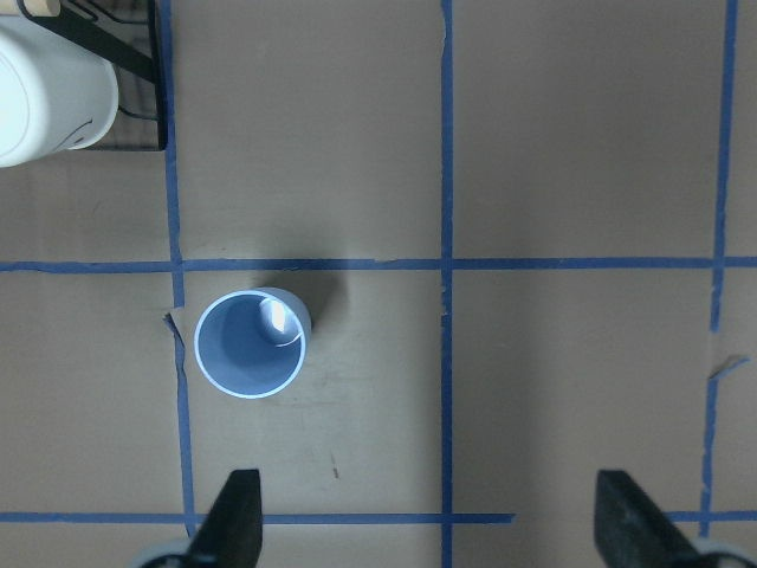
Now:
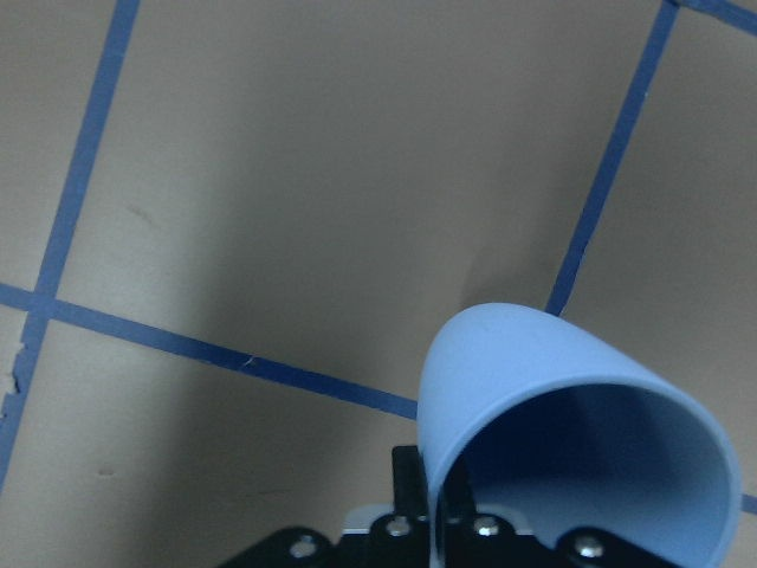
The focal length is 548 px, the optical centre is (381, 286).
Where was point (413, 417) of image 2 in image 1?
[660, 265]
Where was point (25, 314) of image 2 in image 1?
[440, 270]
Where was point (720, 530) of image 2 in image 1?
out of view
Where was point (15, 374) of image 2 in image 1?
[443, 304]
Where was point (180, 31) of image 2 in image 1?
[480, 99]
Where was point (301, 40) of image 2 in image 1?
[541, 82]
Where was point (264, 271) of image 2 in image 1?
[555, 209]
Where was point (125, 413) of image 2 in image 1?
[503, 308]
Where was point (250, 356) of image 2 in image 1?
[560, 258]
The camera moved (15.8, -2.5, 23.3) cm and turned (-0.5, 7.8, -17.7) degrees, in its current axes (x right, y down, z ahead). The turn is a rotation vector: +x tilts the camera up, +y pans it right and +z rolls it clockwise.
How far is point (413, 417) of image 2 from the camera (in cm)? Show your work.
Match in image 1: (660, 265)
Lens distortion: small
With the camera's turn undone = (660, 265) rotated by (0.5, -7.8, 17.7) degrees = (567, 332)
Parallax in x = 567 - 413 = 154 px
Pixels from centre = 567 - 381 = 186 px
Depth = (focal length * move right - pixels from centre * move ahead) / parallax = (548 * 15.8 - 186 * 23.3) / 154 = (8658.4 - 4333.8) / 154 = 4324.6 / 154 = 28.1 cm
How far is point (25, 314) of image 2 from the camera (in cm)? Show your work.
Match in image 1: (440, 270)
Lens distortion: small
With the camera's turn undone = (440, 270) rotated by (0.5, -7.8, 17.7) degrees = (369, 273)
Parallax in x = 369 - 25 = 344 px
Pixels from centre = 369 - 381 = -12 px
Depth = (focal length * move right - pixels from centre * move ahead) / parallax = (548 * 15.8 - (-12) * 23.3) / 344 = (8658.4 - (-279.6)) / 344 = 8938 / 344 = 26.0 cm
